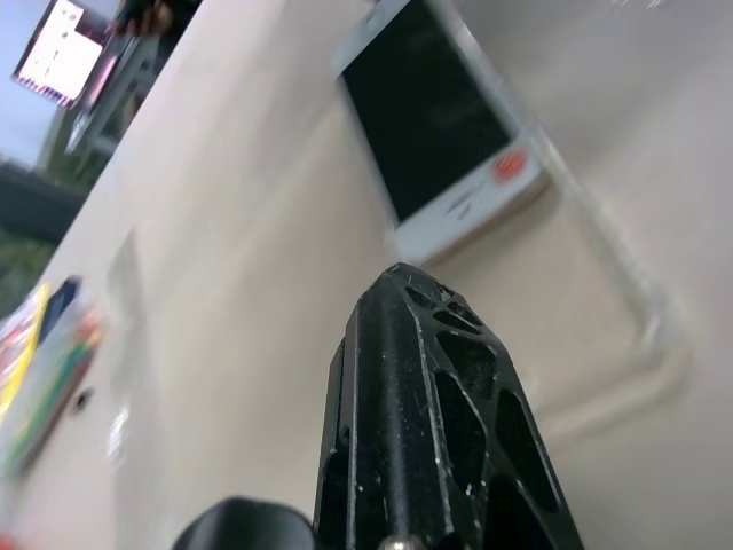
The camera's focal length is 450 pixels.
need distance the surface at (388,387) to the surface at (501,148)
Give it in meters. Around 0.099 m.
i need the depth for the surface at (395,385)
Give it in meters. It's roughly 0.061 m from the lens.
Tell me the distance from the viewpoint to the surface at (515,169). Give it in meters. Around 0.131 m.
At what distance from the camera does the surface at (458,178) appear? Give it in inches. 5.6 in from the camera.
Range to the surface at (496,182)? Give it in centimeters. The surface at (496,182) sits about 13.2 cm away.
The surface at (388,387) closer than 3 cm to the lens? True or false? false
